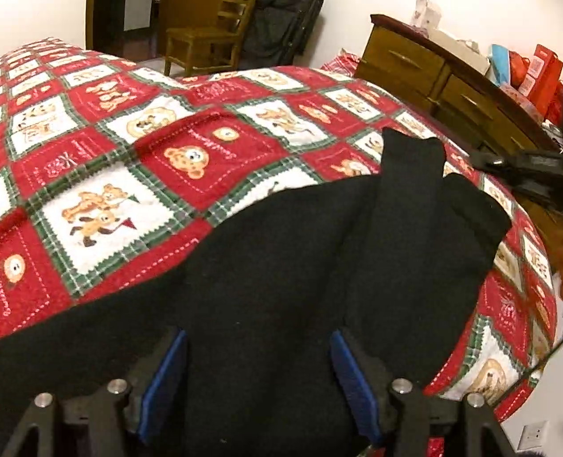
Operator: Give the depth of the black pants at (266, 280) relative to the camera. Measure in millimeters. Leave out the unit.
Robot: 134
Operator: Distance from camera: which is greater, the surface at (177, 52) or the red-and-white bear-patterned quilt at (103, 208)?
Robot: surface at (177, 52)
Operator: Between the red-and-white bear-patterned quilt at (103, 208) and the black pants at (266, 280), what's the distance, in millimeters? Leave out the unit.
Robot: 124
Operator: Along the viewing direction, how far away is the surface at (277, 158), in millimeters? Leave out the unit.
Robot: 210
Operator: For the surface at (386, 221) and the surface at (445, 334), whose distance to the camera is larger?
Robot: surface at (386, 221)
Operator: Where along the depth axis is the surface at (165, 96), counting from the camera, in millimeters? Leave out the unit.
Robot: 261
